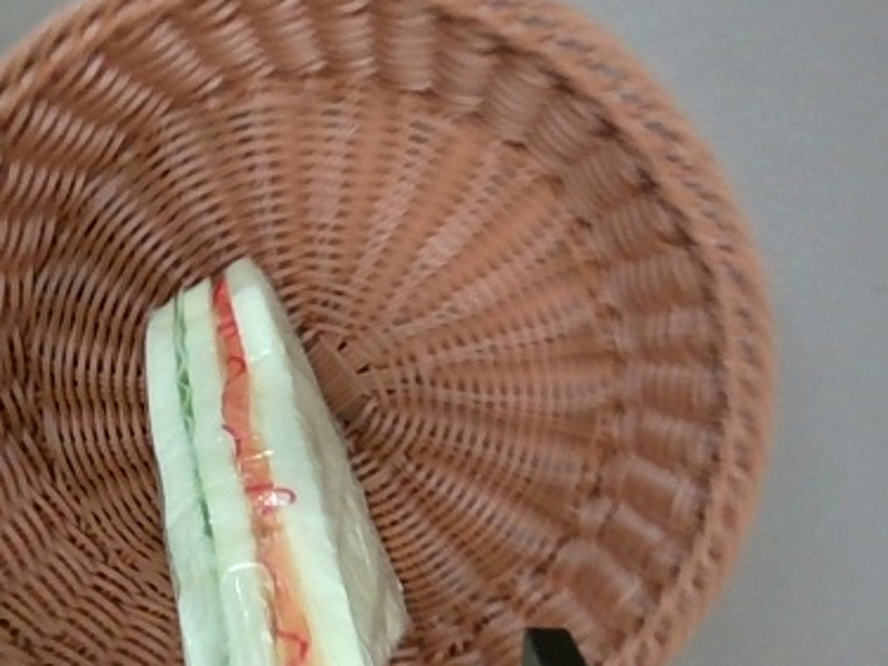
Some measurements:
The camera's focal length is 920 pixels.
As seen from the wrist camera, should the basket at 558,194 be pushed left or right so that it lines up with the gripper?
left
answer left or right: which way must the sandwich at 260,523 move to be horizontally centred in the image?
right
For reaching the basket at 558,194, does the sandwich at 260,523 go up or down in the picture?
up
